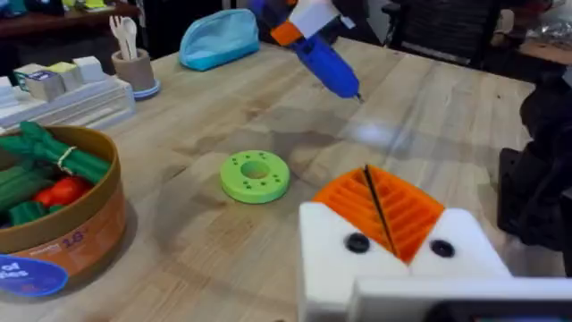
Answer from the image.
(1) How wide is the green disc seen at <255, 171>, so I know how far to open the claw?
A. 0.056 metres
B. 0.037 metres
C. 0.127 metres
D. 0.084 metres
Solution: D
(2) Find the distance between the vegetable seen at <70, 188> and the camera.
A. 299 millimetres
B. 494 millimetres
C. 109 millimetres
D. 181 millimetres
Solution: A
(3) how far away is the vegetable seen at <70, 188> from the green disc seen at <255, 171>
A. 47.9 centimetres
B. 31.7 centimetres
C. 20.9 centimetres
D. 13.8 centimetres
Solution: C
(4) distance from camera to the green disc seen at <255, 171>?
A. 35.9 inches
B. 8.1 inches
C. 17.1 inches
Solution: C
